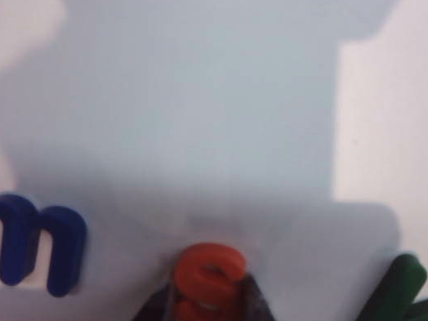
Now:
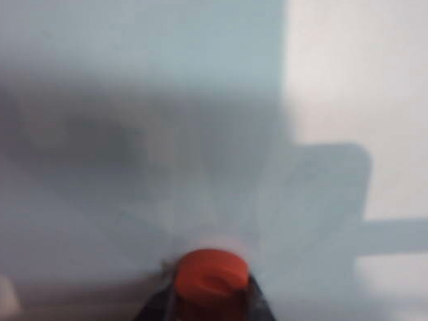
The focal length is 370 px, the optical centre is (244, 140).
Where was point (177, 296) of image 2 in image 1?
on the gripper
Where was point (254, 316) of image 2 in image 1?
on the gripper
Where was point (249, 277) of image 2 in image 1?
on the gripper
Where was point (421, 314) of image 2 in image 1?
out of view
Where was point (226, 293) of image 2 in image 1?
moved
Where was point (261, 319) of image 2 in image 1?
on the gripper
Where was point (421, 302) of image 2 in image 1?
out of view
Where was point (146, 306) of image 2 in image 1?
on the gripper
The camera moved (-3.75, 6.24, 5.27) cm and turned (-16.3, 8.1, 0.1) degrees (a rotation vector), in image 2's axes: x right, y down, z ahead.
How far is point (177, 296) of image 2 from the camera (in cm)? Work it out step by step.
Match in image 1: it moves with the camera, so can't triangulate
Depth by eye ≈ 9.5 cm
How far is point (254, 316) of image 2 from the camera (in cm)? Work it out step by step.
Match in image 1: it moves with the camera, so can't triangulate
Depth by eye ≈ 8.1 cm
